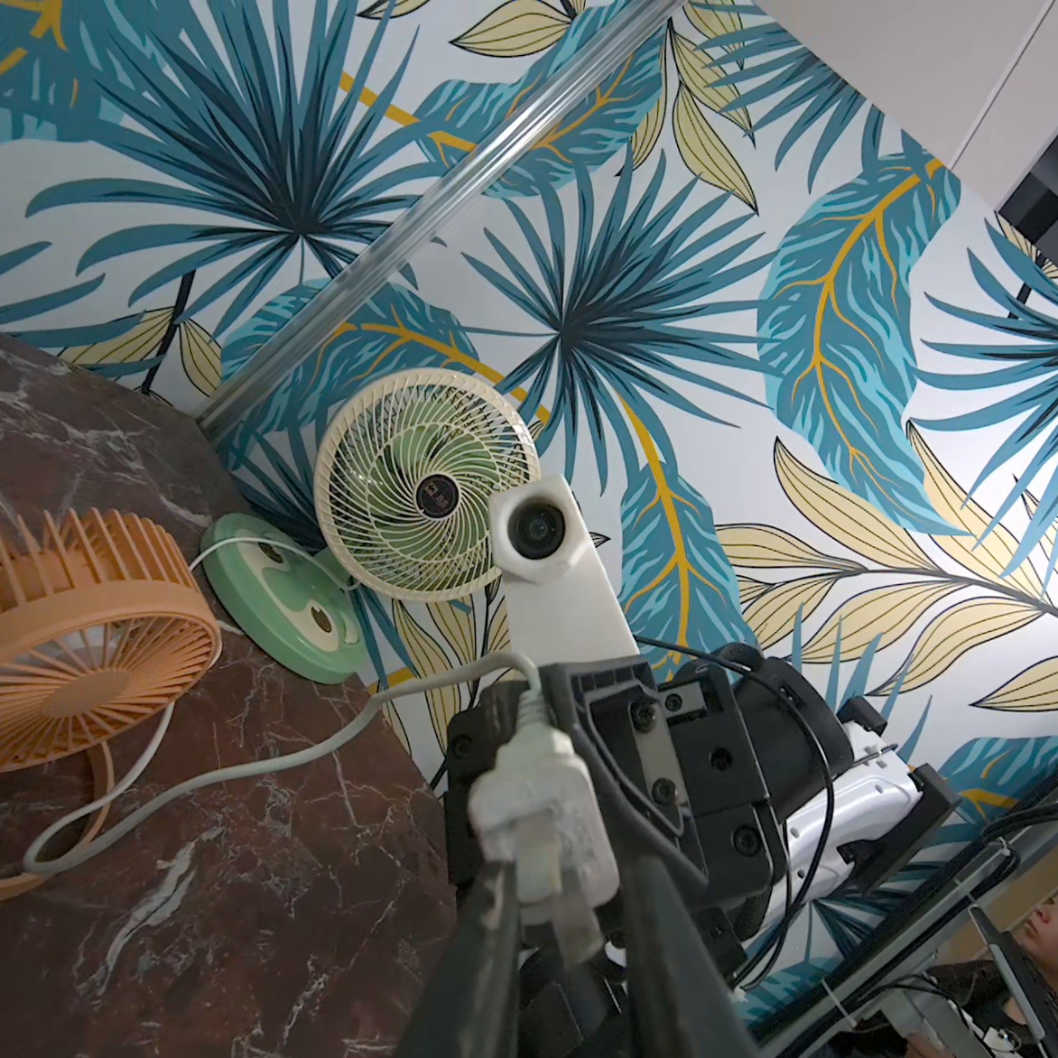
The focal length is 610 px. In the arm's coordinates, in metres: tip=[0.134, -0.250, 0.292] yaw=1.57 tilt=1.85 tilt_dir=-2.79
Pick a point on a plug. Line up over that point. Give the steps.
Plug: pixel (544, 818)
Going straight down, the gripper lands at: (569, 883)
Gap right in the image: about -0.010 m
Gap up in the image: about 0.000 m
Image right, in the arm's axes = (cos(yaw), sin(yaw)) = (cos(1.57), sin(1.57)) = (0.001, 1.000)
Image up, in the arm's axes = (-sin(yaw), cos(yaw)) = (-1.000, 0.001)
Move = gap right * image right + gap up * image up = -0.010 * (0.001, 1.000) + 0.000 * (-1.000, 0.001) = (0.000, -0.010) m
Target = tip + move = (0.134, -0.250) + (0.000, -0.010) = (0.134, -0.260) m
Length of the move = sqrt(0.000^2 + (-0.010)^2) = 0.010 m
Lined up before the move (within 0.02 m)? 0.010 < 0.02, so yes
